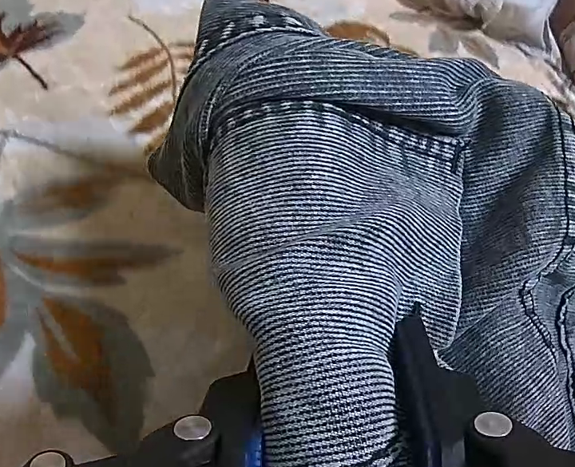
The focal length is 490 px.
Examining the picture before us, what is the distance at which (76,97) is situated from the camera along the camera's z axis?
27.3 cm

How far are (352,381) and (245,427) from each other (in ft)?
0.071

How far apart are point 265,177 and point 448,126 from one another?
2.31 inches

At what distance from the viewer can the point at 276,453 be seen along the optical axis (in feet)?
0.280

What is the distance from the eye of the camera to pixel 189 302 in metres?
0.229

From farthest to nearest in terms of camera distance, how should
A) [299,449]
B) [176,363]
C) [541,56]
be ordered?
1. [541,56]
2. [176,363]
3. [299,449]

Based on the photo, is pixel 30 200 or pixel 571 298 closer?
pixel 571 298

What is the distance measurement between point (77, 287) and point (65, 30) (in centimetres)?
20.1

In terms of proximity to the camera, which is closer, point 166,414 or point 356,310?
point 356,310

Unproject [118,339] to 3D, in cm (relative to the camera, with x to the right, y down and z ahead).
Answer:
(-7.4, 4.6, 20.3)

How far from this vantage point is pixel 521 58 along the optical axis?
0.585m

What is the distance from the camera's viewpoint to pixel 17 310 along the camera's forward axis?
0.624 feet

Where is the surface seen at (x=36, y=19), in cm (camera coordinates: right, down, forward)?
(-18.5, -14.9, 30.0)

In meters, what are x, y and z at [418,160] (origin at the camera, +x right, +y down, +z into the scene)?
(0.036, -0.020, 0.130)

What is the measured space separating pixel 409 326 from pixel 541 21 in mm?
641

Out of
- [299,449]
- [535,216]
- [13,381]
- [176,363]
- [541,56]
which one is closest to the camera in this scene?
[299,449]

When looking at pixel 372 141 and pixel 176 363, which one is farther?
pixel 176 363

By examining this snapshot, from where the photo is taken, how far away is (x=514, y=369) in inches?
5.52

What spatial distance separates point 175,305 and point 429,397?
0.522 feet

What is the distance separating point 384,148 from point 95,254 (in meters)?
0.156

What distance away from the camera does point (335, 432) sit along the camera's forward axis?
85mm

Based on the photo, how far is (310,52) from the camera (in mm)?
123

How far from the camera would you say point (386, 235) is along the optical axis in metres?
0.114
